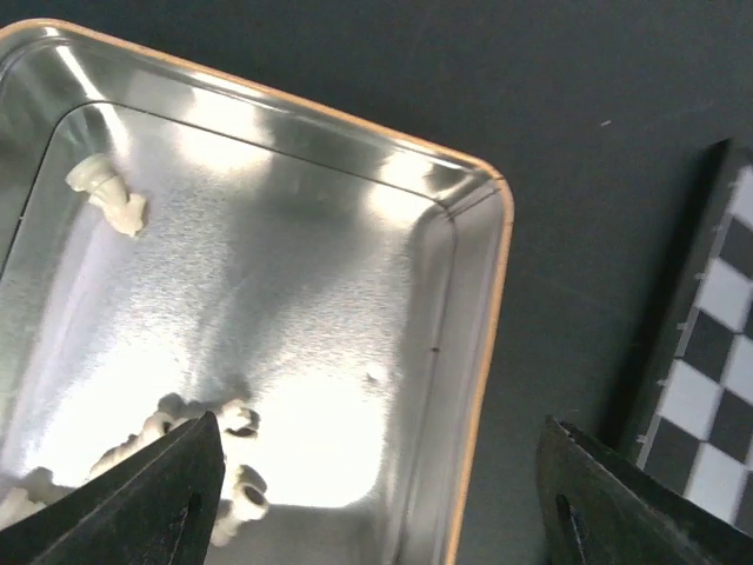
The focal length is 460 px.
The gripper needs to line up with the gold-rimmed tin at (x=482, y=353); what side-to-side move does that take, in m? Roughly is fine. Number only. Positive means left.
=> -0.04
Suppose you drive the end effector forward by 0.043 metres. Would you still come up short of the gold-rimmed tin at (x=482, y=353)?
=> yes
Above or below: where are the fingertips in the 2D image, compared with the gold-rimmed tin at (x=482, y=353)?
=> below
